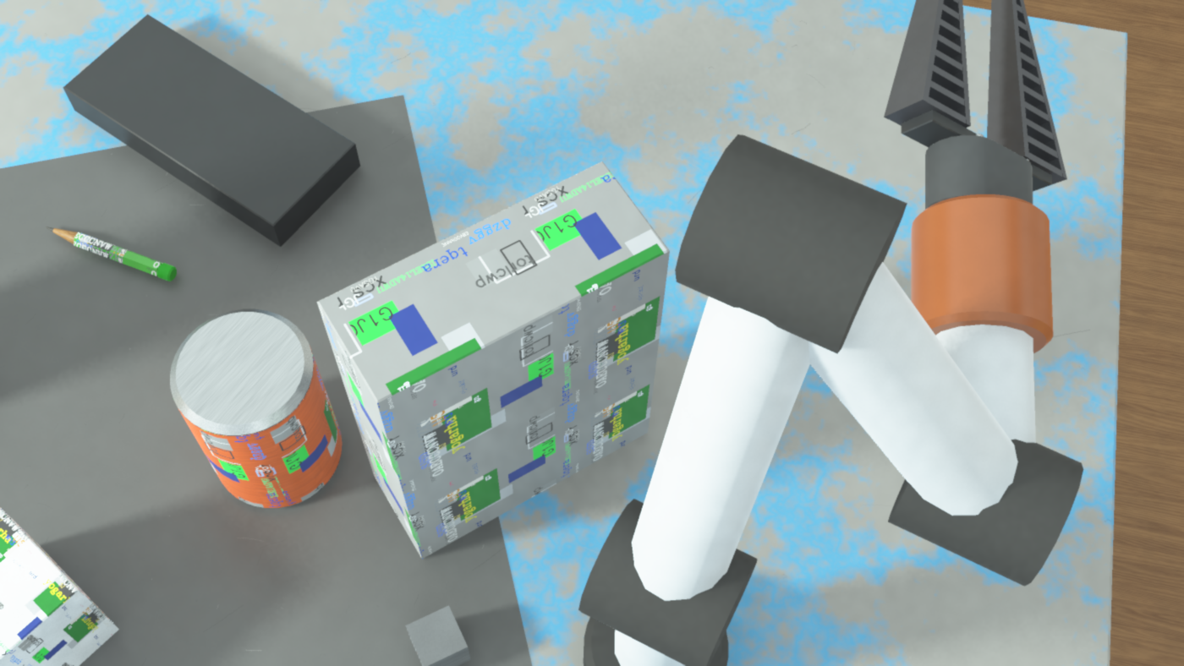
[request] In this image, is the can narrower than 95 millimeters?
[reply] yes
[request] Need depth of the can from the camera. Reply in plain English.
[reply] Roughly 692 millimeters from the viewpoint.
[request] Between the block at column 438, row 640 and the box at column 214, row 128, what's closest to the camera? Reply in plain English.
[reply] The block is nearer.
